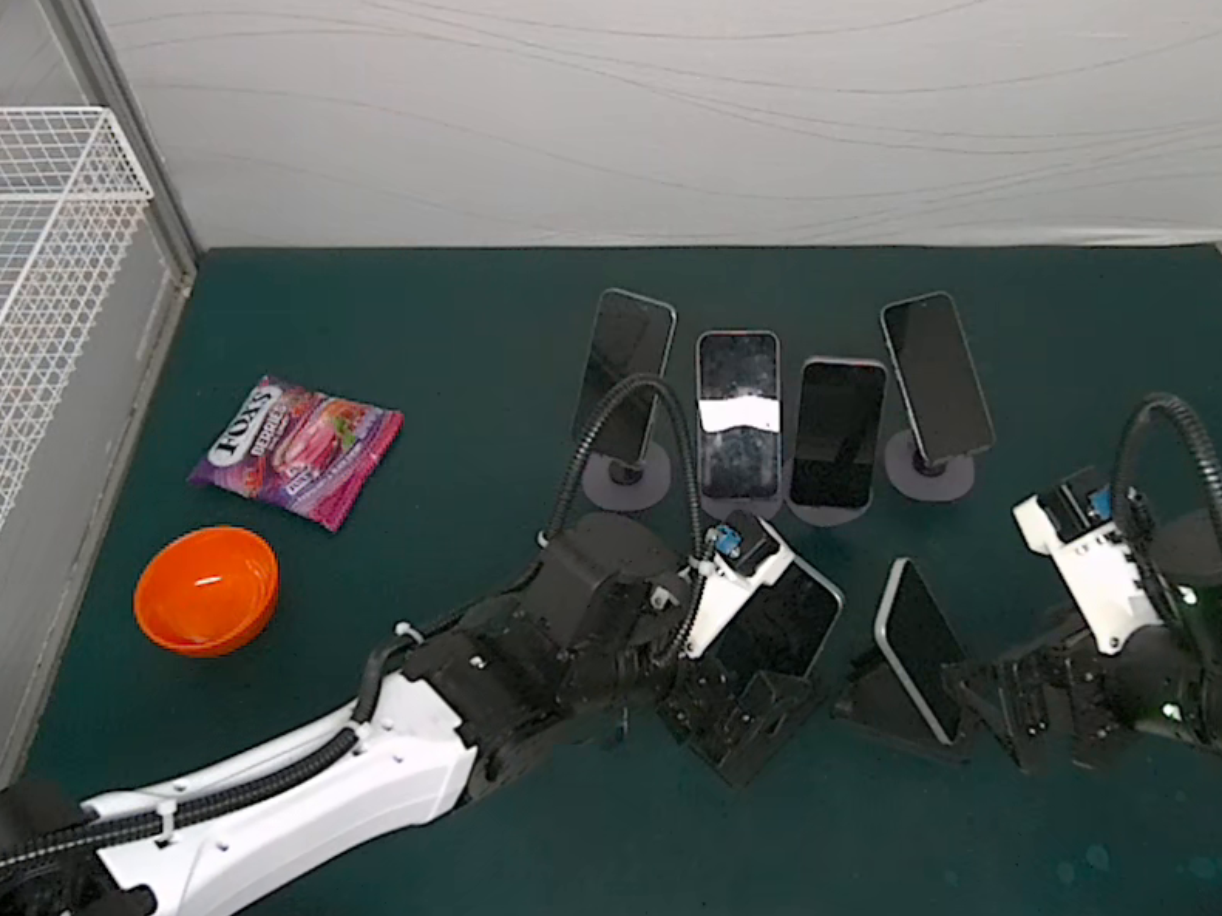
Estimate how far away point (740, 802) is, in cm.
87.1
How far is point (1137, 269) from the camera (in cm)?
124.5
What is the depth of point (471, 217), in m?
1.23
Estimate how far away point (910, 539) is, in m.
1.06
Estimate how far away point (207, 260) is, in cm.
124.8
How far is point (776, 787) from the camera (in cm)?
87.5
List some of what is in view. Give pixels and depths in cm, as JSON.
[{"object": "front right phone", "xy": [904, 610], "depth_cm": 77.9}, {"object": "grey round stand base", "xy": [607, 481], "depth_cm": 105.5}, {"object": "orange plastic bowl", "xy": [210, 589], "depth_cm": 95.1}, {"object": "purple Fox's candy bag", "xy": [295, 451], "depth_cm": 104.3}]
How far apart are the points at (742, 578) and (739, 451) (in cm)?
29.1
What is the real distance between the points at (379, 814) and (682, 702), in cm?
23.3
